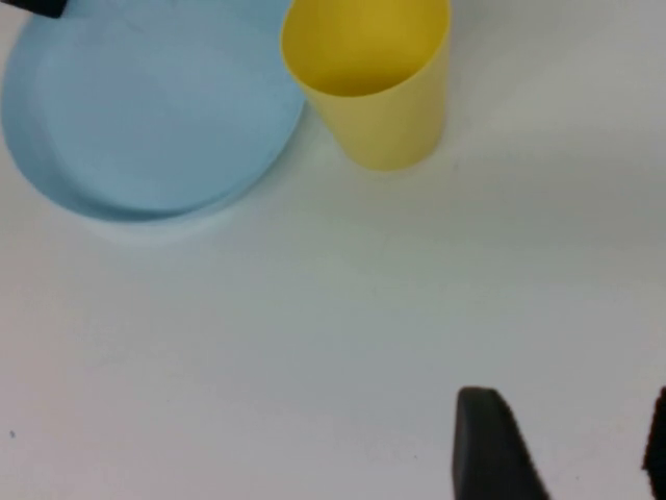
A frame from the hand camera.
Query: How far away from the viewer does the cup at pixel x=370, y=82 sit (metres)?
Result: 0.364 m.
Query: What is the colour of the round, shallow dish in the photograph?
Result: The round, shallow dish is light blue.
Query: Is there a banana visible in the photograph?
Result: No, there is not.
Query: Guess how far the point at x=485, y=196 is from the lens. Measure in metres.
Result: 0.344 m.
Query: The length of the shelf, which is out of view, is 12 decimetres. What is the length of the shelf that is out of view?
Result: The length of the shelf is 12 decimetres.
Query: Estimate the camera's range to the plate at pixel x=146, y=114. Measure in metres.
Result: 0.410 m.
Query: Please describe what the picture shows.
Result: The picture shows a yellow cup beside a light blue plate on a pale surface, with dark gripper parts visible at the lower edge.
